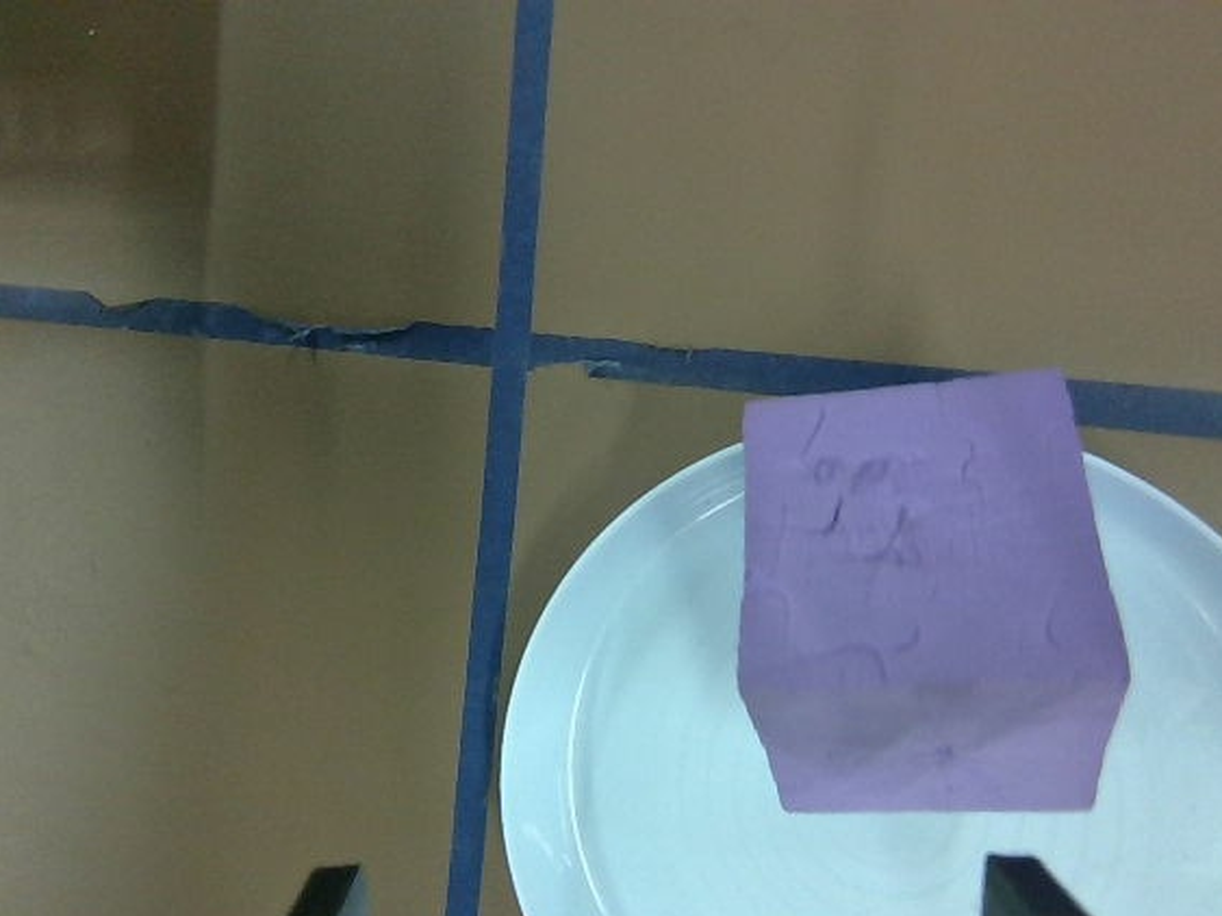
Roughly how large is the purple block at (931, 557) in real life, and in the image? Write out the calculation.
Actual size ≈ 8.0 cm
Edge pixels: (930, 386), (934, 809)
Size in pixels = √((934 - 930)² + (809 - 386)²) = 423 px
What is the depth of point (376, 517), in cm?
28.0
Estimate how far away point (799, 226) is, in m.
0.238
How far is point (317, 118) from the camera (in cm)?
27.3
